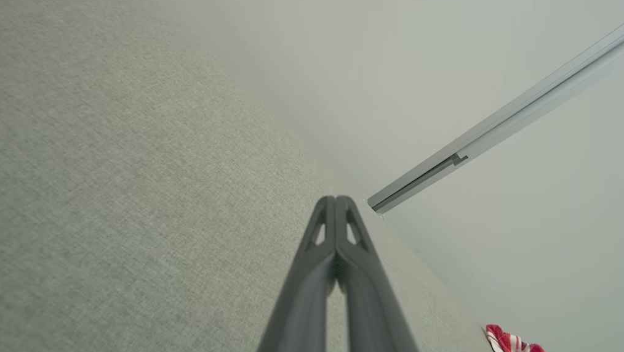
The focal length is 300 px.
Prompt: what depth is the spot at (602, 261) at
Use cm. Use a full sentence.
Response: From the viewpoint of this photo, the spot at (602, 261) is 71.5 centimetres away.

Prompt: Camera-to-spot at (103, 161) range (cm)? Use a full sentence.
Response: The spot at (103, 161) sits 20.2 centimetres from the camera.

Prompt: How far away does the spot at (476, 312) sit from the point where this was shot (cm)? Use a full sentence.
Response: The depth of the spot at (476, 312) is 89.7 centimetres.

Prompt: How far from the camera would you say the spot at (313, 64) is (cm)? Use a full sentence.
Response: From the viewpoint of this photo, the spot at (313, 64) is 68.2 centimetres away.

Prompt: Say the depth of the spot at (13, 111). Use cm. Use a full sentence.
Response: Looking through the camera, the spot at (13, 111) is about 18.2 centimetres away.

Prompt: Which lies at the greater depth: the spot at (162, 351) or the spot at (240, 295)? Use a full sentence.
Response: In terms of distance to the camera, between the spot at (162, 351) and the spot at (240, 295) the larger belongs to the spot at (240, 295).

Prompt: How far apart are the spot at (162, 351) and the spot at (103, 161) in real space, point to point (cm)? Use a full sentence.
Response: The real-world distance between the spot at (162, 351) and the spot at (103, 161) is approximately 12.2 centimetres.

